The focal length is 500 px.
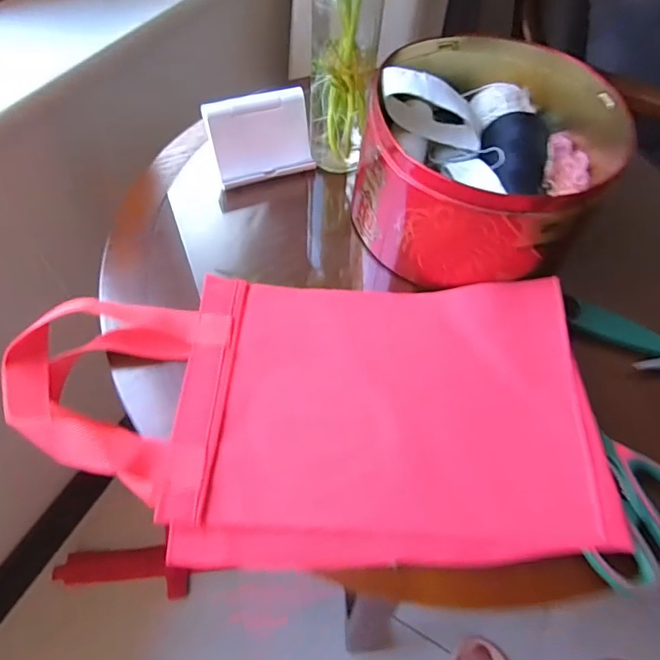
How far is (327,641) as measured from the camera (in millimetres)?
836

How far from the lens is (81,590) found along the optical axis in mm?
802

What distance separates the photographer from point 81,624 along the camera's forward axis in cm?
80.0

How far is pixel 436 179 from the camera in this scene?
1.147ft

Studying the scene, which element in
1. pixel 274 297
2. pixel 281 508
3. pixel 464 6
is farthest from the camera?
pixel 464 6

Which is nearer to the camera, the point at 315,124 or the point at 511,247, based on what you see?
the point at 511,247

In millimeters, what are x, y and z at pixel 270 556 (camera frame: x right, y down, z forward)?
(-39, 145, 320)

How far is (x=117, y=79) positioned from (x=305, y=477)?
46.5 centimetres

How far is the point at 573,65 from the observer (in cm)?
43.1

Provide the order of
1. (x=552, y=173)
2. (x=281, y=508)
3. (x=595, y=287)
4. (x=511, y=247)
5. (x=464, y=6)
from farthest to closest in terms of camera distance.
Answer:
(x=464, y=6) → (x=595, y=287) → (x=552, y=173) → (x=511, y=247) → (x=281, y=508)

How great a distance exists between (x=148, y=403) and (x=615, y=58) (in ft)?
2.806

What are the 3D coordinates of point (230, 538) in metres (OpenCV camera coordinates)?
(-0.064, 0.133, 0.320)

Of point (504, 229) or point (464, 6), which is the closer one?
point (504, 229)

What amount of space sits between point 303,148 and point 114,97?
0.731 feet

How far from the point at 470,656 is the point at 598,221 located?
2.211ft

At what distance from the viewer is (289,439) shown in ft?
1.156

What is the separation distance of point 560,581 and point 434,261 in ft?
0.788

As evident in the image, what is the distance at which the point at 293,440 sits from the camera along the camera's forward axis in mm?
352

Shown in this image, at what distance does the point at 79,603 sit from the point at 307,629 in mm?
370

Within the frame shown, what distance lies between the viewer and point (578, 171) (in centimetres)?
44.6

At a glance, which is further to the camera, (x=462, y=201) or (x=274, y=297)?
(x=274, y=297)

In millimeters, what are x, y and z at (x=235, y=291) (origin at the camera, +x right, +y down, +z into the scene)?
(-78, -32, 412)

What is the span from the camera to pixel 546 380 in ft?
1.207
